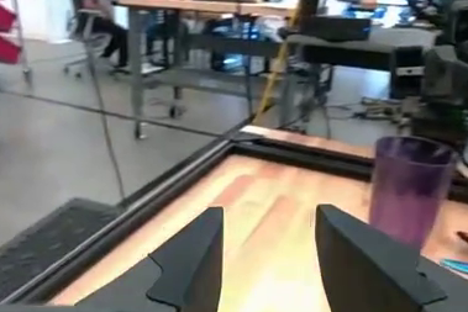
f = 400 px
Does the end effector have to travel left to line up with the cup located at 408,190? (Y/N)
N.

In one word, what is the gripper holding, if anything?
Nothing

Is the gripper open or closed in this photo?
The gripper is open, with a clear gap between its two fingers.

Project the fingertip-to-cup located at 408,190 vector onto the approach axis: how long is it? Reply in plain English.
To be level with the cup located at 408,190, the gripper must still advance 0.291 metres.

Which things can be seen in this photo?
The photo shows a wooden work surface with a black frame, a translucent purple cup, two dark gripper fingers, cables, red containers, and tables in the background.

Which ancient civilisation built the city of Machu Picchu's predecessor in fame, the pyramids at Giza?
The pyramids at Giza were built by the ancient Egyptians.

